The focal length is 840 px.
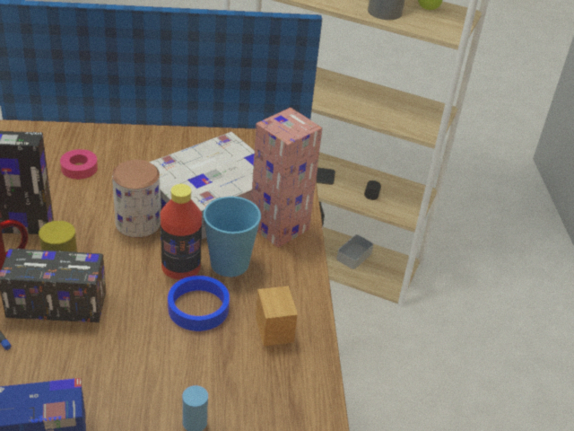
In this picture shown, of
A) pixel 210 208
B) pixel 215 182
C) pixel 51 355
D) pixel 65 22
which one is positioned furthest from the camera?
pixel 65 22

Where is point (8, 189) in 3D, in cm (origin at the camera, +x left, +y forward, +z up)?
(43.0, 129.8, 4.1)

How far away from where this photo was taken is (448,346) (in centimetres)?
238.0

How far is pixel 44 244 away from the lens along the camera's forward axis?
4.100 feet

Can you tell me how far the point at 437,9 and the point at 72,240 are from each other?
1204mm

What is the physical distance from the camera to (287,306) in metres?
1.201

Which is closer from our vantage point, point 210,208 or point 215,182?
point 210,208

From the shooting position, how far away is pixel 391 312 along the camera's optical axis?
2.465 meters

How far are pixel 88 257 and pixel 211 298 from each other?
0.643ft

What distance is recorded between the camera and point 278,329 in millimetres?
1203

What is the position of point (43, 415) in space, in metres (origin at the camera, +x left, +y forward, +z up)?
(0.292, 1.008, -0.239)

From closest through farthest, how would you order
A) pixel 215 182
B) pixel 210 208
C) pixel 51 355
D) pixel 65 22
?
pixel 51 355
pixel 210 208
pixel 215 182
pixel 65 22

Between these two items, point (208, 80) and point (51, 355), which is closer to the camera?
point (51, 355)

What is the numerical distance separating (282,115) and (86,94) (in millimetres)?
529

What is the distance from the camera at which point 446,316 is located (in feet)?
8.100

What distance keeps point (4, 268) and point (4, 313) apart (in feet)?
0.267

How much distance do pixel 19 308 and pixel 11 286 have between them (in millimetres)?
44

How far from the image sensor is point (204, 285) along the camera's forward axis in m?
1.287

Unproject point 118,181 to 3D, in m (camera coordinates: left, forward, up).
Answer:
(0.262, 1.309, 0.052)

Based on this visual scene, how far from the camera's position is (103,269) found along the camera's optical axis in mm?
1237

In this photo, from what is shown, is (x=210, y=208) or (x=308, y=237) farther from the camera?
(x=308, y=237)

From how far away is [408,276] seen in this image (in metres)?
2.401

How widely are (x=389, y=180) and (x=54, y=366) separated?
4.858 feet
